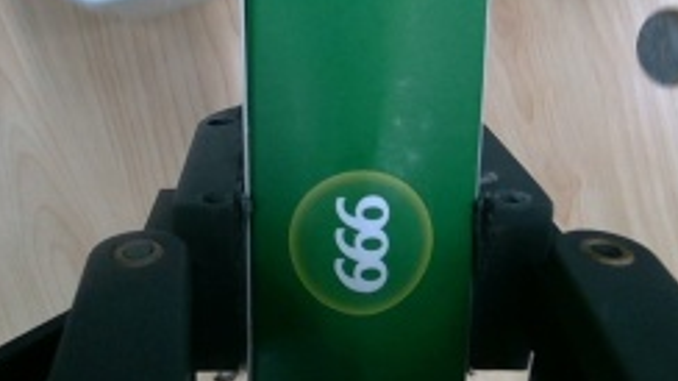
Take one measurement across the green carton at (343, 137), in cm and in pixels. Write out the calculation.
Real size ≈ 2.9 cm
Endpoints: (248, 137), (479, 137)
Size in the image = 479 − 248 = 231 px
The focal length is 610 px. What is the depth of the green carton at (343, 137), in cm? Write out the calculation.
Distance from the camera = focal length × real size / size in the image = 610 × 2.9 / 231 = 7.7 cm
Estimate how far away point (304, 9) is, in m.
0.073
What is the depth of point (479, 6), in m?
0.073
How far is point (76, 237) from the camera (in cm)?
32.3
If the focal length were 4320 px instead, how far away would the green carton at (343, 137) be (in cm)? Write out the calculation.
Distance from the camera = focal length × real size / size in the image = 4320 × 2.9 / 231 = 54.2 cm
